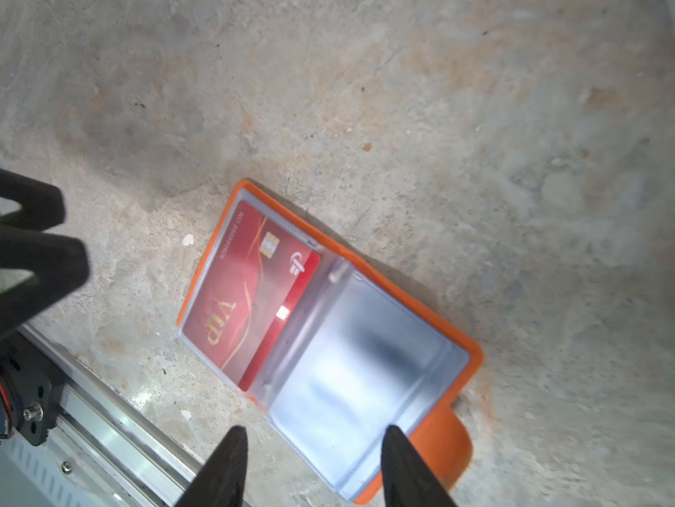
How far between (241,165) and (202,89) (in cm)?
4.8

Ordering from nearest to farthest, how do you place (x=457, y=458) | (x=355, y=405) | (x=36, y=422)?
(x=457, y=458), (x=355, y=405), (x=36, y=422)

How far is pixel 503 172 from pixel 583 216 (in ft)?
0.11

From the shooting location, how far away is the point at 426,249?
14.6cm

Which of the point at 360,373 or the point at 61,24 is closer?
the point at 360,373

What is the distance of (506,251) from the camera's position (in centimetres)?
13.8

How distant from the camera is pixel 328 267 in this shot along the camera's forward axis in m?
0.15

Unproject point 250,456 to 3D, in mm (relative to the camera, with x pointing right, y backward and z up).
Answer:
(-56, -178, -121)

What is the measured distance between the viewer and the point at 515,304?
0.14 m

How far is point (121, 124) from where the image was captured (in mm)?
186

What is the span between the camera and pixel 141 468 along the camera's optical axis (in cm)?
20.0

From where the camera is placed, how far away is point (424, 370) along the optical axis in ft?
0.45

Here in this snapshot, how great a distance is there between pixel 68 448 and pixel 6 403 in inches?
2.40

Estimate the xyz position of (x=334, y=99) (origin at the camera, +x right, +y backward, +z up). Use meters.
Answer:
(-0.003, -0.152, 0.070)

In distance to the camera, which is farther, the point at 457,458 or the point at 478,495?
the point at 478,495

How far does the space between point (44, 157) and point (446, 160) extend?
0.28 metres

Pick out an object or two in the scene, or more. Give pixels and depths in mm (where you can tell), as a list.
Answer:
- red VIP credit card (249, 299): 156 mm
- clear sleeve (358, 355)

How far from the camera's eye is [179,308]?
0.605ft
